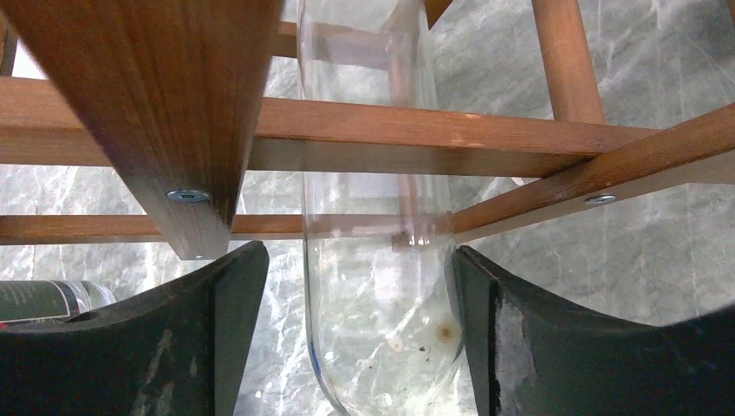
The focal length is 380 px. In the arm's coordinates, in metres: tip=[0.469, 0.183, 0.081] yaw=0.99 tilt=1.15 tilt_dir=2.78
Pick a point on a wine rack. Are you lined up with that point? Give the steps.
Wine rack: at (131, 113)
Spot straight below the gripper: (359, 253)
Error right in the picture ≈ 0.021 m (measured in the arm's xy plane; from this camera angle, the point appears left of the landing spot)
Error up in the picture ≈ 0.008 m
Picture right, in the arm's axes = (cos(yaw), sin(yaw)) = (cos(0.99), sin(0.99)) = (0.549, 0.836)
Picture up, in the arm's axes = (-sin(yaw), cos(yaw)) = (-0.836, 0.549)
Move = error right * picture right + error up * picture up = 0.021 * (0.549, 0.836) + 0.008 * (-0.836, 0.549) = (0.005, 0.022) m
Goal = tip + move = (0.469, 0.183) + (0.005, 0.022) = (0.474, 0.205) m
Length of the move = sqrt(0.005^2 + 0.022^2) = 0.023 m
Lined up (within 0.02 m)? 0.023 >= 0.02, so no
